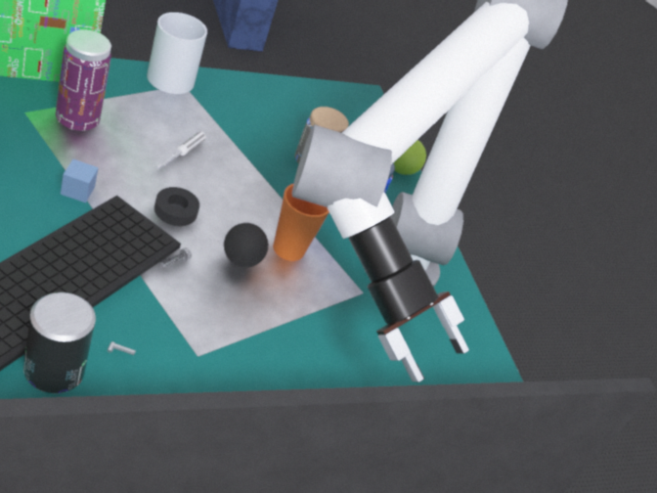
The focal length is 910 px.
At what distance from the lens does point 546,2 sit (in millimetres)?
1178

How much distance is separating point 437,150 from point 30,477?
0.706 meters

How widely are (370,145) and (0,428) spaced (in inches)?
19.79

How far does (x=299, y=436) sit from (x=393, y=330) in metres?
0.168

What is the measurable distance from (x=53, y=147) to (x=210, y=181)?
0.826 ft

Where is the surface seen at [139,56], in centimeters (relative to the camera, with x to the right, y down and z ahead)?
(-59.4, -59.7, 284.7)

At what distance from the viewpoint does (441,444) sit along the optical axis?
1.095 metres

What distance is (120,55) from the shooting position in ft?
9.254

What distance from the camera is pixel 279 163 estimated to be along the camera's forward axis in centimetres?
156.4

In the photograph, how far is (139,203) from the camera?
138.8 centimetres

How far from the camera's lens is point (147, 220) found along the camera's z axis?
134.7cm

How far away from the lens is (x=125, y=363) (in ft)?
3.843

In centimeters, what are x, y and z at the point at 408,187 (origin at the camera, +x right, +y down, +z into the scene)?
(14.2, -10.5, 162.9)

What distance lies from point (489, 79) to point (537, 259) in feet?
5.146

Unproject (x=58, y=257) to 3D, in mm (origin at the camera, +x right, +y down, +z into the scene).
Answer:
(-370, 15, 1239)

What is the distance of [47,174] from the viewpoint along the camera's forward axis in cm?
137.2

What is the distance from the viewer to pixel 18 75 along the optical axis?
1511mm
